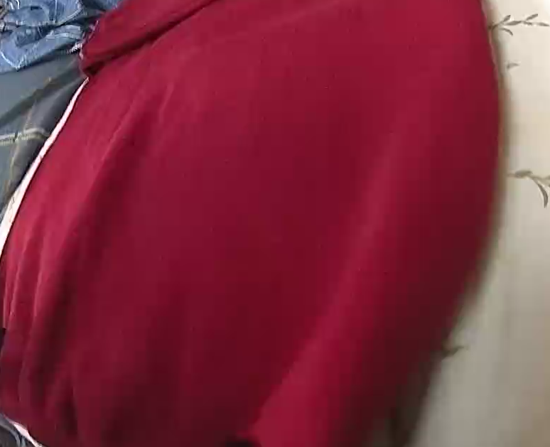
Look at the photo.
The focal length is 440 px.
[request] If I'm looking through this camera, how far away is point column 365, row 330? Round it.
[reply] Approximately 4 inches
[request] Quick sanity check: point column 229, row 145 more than 3.8 inches out from the camera? (yes/no)
[reply] Yes
[request] What's the depth to point column 541, row 8? Round it.
[reply] Approximately 6 inches
